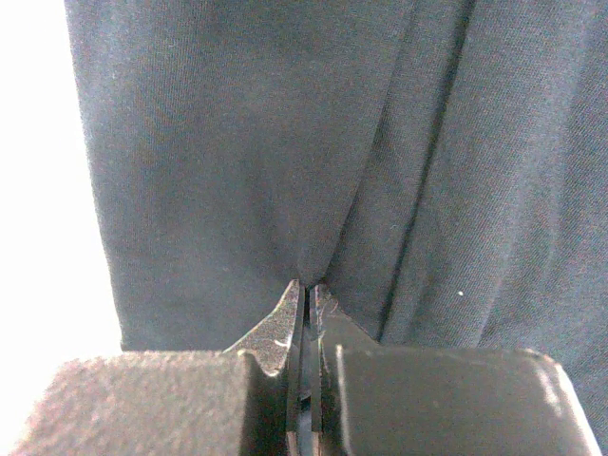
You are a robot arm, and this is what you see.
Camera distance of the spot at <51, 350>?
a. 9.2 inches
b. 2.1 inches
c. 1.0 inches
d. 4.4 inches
a
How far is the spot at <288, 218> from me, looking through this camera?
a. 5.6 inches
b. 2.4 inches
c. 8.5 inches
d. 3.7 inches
a
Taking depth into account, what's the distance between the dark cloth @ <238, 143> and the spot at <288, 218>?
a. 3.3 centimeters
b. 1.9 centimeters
a
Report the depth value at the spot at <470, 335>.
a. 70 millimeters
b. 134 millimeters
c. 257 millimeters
b
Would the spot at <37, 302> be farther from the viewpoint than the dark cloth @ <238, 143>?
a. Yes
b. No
a
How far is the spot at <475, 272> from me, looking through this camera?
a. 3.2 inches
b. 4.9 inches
b
